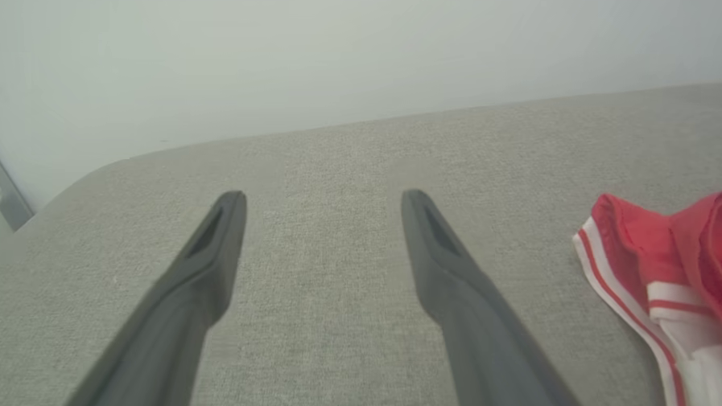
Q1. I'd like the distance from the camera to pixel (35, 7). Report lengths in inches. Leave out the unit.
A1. 22.1

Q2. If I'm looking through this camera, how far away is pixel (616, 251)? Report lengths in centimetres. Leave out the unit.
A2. 21.3

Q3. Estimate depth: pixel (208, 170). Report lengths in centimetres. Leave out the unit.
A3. 42.1

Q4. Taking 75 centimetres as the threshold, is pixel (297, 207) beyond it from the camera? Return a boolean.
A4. False

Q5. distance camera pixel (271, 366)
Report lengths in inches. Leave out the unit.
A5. 8.6

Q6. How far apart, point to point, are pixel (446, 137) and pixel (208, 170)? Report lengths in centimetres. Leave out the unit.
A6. 25.7

